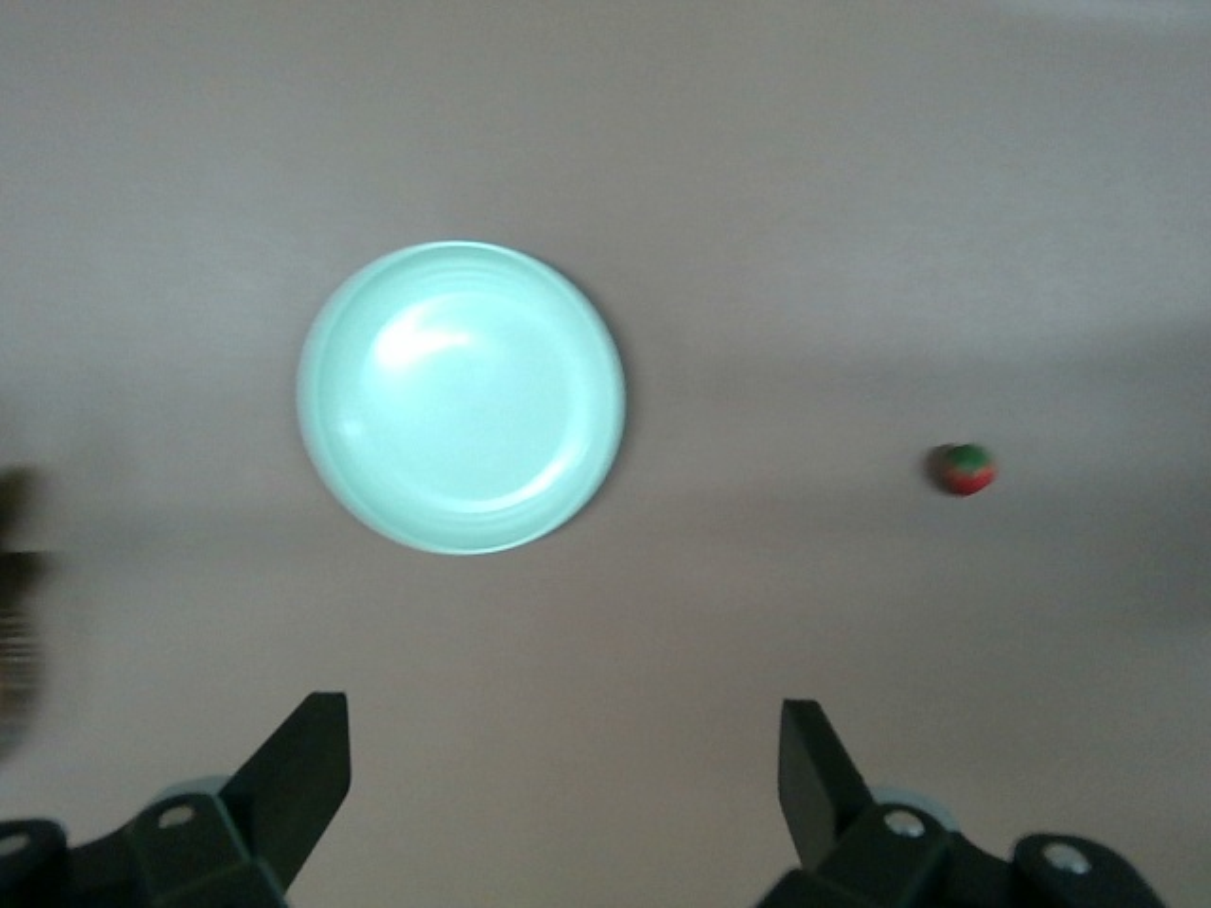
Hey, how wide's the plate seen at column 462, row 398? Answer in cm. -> 21 centimeters.
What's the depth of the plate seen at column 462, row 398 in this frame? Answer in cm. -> 48 centimeters.
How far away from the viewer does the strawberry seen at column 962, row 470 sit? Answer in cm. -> 49 centimeters.
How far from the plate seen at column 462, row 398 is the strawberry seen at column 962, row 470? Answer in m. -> 0.34 meters.
